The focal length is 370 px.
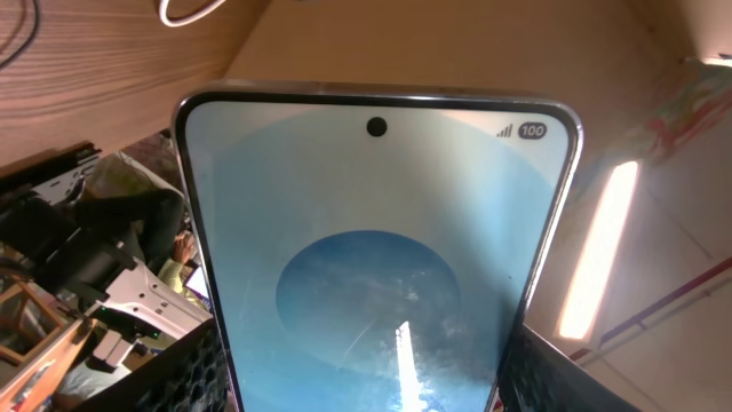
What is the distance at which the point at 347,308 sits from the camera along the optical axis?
0.277 ft

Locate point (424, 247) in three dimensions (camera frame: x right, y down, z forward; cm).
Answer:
(1.2, 0.8, 7.7)

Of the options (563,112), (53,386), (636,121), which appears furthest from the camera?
(53,386)

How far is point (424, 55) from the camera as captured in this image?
800 millimetres

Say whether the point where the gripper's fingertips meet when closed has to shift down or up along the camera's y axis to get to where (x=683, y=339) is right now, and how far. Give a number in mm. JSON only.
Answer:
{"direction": "down", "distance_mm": 616}

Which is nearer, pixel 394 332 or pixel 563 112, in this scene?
pixel 563 112

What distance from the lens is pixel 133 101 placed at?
57.2 cm

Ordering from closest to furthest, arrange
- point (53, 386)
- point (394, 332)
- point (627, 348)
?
point (394, 332) < point (53, 386) < point (627, 348)

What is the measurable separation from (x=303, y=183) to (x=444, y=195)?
27mm

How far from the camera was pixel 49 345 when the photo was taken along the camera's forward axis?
1.278m

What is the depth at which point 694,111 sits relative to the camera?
2028mm

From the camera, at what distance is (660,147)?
82.65 inches

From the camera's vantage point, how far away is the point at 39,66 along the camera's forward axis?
1.182 feet

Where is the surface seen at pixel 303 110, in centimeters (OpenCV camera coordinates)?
(-1.1, -1.7, 6.5)

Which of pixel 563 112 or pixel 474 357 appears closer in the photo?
pixel 563 112

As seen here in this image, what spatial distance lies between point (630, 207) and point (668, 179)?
0.238 m

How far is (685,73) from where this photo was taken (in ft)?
2.547

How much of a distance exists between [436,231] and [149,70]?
24.21 inches

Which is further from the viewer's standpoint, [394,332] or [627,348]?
[627,348]

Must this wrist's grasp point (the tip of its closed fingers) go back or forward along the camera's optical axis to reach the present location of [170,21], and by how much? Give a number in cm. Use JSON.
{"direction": "forward", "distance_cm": 40.0}

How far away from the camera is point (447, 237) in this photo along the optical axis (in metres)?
0.076

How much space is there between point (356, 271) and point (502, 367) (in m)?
0.045

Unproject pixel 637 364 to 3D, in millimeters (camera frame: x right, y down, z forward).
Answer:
(1408, 816, 1904)

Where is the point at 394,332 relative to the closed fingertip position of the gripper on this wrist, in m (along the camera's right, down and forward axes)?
(0.007, -0.004, -0.008)

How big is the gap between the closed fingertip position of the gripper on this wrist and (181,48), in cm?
63.8

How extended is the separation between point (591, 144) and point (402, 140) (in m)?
0.945

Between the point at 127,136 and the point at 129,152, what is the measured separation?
1.760 m
